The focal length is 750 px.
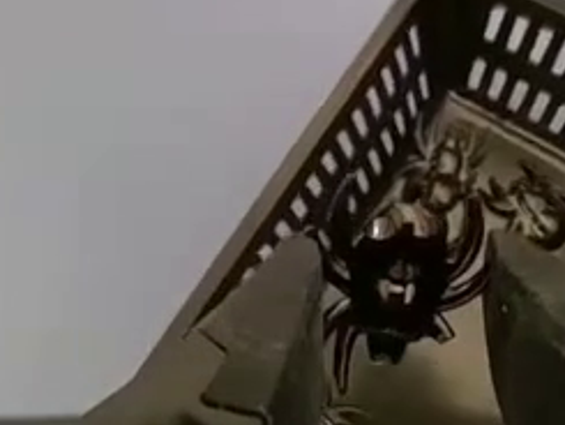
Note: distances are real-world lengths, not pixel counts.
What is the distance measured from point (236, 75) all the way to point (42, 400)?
114 mm

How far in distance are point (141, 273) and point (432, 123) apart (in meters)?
0.099

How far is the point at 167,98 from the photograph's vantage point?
0.811 feet

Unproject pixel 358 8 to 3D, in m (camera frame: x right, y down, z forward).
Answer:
(0.025, -0.068, 0.246)

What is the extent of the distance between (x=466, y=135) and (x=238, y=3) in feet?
0.294

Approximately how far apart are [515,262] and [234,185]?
0.495ft

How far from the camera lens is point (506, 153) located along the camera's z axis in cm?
22.2

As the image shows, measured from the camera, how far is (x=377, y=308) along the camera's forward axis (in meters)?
0.108

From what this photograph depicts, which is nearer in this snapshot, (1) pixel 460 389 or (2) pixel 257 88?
(1) pixel 460 389

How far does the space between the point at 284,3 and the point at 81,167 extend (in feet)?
0.280

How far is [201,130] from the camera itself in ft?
0.794

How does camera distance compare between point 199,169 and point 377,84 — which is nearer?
point 377,84

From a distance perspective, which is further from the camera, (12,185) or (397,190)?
(12,185)

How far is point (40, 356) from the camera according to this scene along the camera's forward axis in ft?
0.757

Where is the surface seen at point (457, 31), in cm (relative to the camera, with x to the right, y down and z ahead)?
(4.9, -5.0, 20.4)

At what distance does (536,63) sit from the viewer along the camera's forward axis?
0.198 metres

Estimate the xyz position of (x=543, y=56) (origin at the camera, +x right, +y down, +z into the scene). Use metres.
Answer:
(0.069, -0.041, 0.194)

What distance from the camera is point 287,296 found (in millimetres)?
85

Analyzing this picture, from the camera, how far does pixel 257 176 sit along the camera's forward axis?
0.235 m

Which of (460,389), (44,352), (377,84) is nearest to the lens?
(377,84)

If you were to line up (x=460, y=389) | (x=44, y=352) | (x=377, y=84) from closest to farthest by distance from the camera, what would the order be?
1. (x=377, y=84)
2. (x=460, y=389)
3. (x=44, y=352)

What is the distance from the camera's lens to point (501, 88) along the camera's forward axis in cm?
21.9
